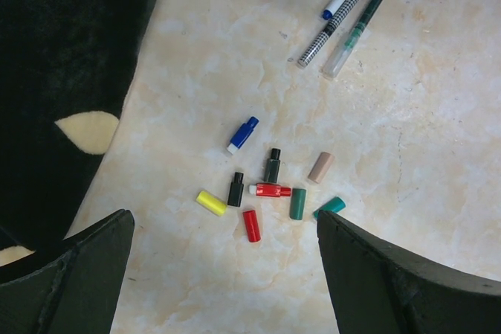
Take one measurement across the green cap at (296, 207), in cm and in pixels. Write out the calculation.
Physical size: about 3.1 cm
Edge pixels: (295, 219), (299, 188)
Size in the image = sqrt((299 - 295)^2 + (219 - 188)^2) = 31 px
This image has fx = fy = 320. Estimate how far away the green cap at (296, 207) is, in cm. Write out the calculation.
Depth = focal length * physical size / size in the image = 320 * 3.1 / 31 = 32.0 cm
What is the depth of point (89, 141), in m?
0.288
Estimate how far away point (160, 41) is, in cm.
32.0
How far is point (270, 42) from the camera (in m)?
0.315
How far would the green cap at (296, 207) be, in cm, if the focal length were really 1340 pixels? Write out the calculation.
Depth = focal length * physical size / size in the image = 1340 * 3.1 / 31 = 134.0 cm
